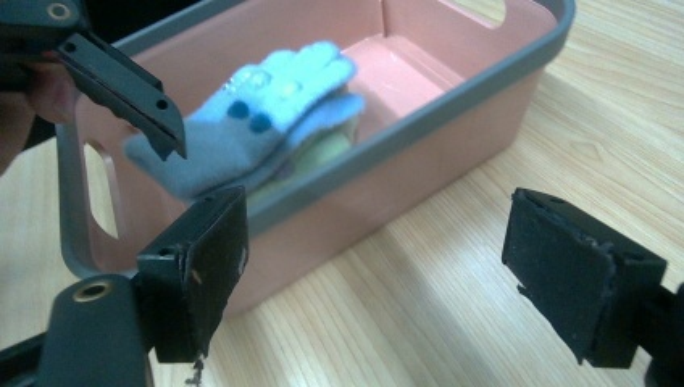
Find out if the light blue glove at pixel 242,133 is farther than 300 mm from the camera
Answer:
no
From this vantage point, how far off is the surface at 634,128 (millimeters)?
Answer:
227 mm
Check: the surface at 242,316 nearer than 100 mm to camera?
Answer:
no
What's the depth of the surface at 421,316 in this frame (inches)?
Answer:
7.4 in
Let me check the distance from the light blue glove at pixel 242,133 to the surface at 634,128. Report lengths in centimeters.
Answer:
24.8 cm
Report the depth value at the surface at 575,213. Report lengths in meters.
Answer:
0.077 m
